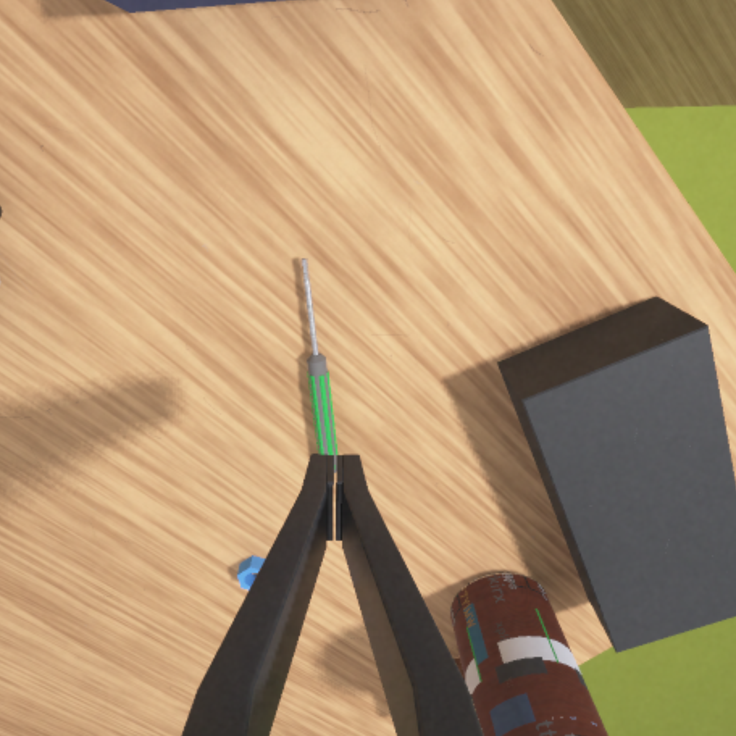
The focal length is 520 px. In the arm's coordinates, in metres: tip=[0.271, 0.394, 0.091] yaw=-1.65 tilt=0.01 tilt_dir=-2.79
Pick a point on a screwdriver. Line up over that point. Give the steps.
Screwdriver: pixel (318, 383)
Where the gripper would land: (335, 350)
Gap right in the picture ≈ -0.008 m
Gap up in the picture ≈ -0.015 m
Picture right, in the arm's axes = (cos(yaw), sin(yaw)) = (cos(-1.65), sin(-1.65)) = (-0.079, -0.997)
Picture up, in the arm's axes = (-sin(yaw), cos(yaw)) = (0.997, -0.079)
Move = gap right × picture right + gap up × picture up = -0.008 × (-0.079, -0.997) + (-0.015) × (0.997, -0.079) = (-0.014, 0.009) m
New position = tip + move = (0.271, 0.394) + (-0.014, 0.009) = (0.257, 0.403) m
Distance to move = √((-0.014)² + 0.009²) = 0.017 m
Lined up already (within 0.02 m)? 0.017 < 0.02, so yes
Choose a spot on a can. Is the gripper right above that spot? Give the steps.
Can: pixel (533, 698)
Where the gripper would land: (335, 350)
Gap right in the picture ≈ 0.104 m
Gap up in the picture ≈ -0.157 m
Picture right, in the arm's axes = (cos(yaw), sin(yaw)) = (cos(-1.65), sin(-1.65)) = (-0.079, -0.997)
Picture up, in the arm's axes = (-sin(yaw), cos(yaw)) = (0.997, -0.079)
Move = gap right × picture right + gap up × picture up = 0.104 × (-0.079, -0.997) + (-0.157) × (0.997, -0.079) = (-0.165, -0.091) m
New position = tip + move = (0.271, 0.394) + (-0.165, -0.091) = (0.106, 0.303) m
Distance to move = √((-0.165)² + (-0.091)²) = 0.188 m
Lined up (within 0.02 m)? 0.188 ≥ 0.02, so no
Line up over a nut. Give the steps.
Nut: pixel (249, 570)
Where the gripper would land: (335, 350)
Gap right in the picture ≈ -0.052 m
Gap up in the picture ≈ -0.147 m
Picture right, in the arm's axes = (cos(yaw), sin(yaw)) = (cos(-1.65), sin(-1.65)) = (-0.079, -0.997)
Picture up, in the arm's axes = (-sin(yaw), cos(yaw)) = (0.997, -0.079)
Move = gap right × picture right + gap up × picture up = -0.052 × (-0.079, -0.997) + (-0.147) × (0.997, -0.079) = (-0.142, 0.063) m
New position = tip + move = (0.271, 0.394) + (-0.142, 0.063) = (0.129, 0.457) m
Distance to move = √((-0.142)² + 0.063²) = 0.155 m
Lined up already (within 0.02 m)? 0.155 ≥ 0.02, so no
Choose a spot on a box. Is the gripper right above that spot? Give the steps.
Box: pixel (638, 470)
Where the gripper would land: (335, 350)
Gap right in the picture ≈ 0.151 m
Gap up in the picture ≈ -0.045 m
Picture right, in the arm's axes = (cos(yaw), sin(yaw)) = (cos(-1.65), sin(-1.65)) = (-0.079, -0.997)
Picture up, in the arm's axes = (-sin(yaw), cos(yaw)) = (0.997, -0.079)
Move = gap right × picture right + gap up × picture up = 0.151 × (-0.079, -0.997) + (-0.045) × (0.997, -0.079) = (-0.057, -0.147) m
New position = tip + move = (0.271, 0.394) + (-0.057, -0.147) = (0.214, 0.247) m
Distance to move = √((-0.057)² + (-0.147)²) = 0.158 m
Lined up (within 0.02 m)? 0.158 ≥ 0.02, so no
